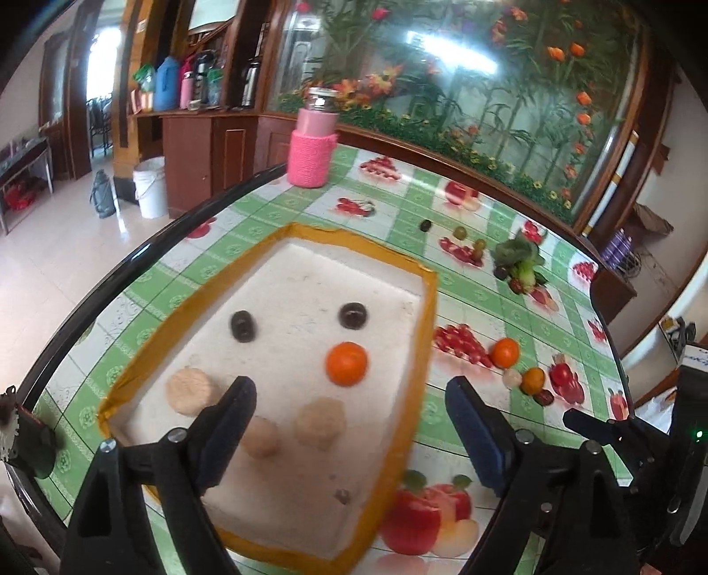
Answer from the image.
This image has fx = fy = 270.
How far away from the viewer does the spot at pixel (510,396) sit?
245 millimeters or so.

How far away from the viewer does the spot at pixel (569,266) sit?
500 millimeters or so.

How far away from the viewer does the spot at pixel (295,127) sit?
1093 millimeters or so.

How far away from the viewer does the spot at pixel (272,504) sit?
137 millimeters or so.

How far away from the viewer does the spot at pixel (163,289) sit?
233 millimeters or so.

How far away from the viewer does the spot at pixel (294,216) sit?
377 millimeters or so.

